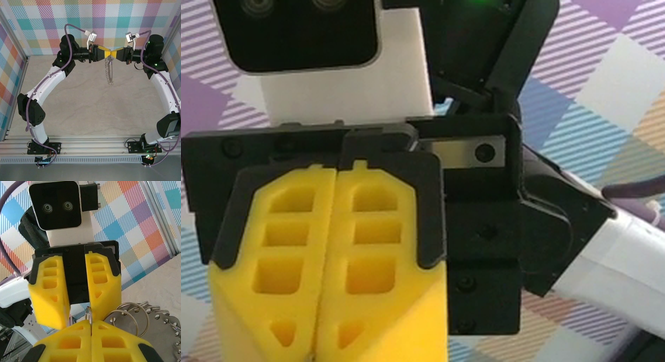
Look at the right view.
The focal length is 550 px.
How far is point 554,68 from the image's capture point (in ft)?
2.12

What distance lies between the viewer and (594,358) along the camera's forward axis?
2.687 feet

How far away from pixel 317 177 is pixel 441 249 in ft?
0.13

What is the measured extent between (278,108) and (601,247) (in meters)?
0.18

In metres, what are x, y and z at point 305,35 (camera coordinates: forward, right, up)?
(0.143, -0.031, 0.038)

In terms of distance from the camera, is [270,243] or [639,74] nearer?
[270,243]

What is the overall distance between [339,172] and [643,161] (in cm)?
64.3

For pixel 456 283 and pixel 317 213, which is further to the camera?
pixel 456 283

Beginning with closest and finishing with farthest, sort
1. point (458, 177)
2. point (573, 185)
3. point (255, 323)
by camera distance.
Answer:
point (255, 323) < point (458, 177) < point (573, 185)

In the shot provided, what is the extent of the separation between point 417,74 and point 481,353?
67.6cm

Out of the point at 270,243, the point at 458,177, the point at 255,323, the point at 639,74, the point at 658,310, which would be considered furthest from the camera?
the point at 639,74

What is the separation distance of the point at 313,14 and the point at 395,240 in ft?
0.20

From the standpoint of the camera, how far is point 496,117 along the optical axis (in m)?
0.17

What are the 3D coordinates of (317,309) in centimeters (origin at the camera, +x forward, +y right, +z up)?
(10.4, -2.0, -2.5)

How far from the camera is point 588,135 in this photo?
68.8 cm

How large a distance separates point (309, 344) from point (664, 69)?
664 millimetres

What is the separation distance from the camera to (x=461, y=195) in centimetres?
17.3

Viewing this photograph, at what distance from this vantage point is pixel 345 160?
5.64 inches

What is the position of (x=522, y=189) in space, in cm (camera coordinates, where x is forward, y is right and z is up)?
(17.7, 3.0, -0.3)

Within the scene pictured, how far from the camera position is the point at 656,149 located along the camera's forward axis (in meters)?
0.71

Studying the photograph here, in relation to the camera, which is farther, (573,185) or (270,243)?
(573,185)

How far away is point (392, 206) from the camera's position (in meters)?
0.13

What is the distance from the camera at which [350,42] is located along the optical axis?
14.6 centimetres
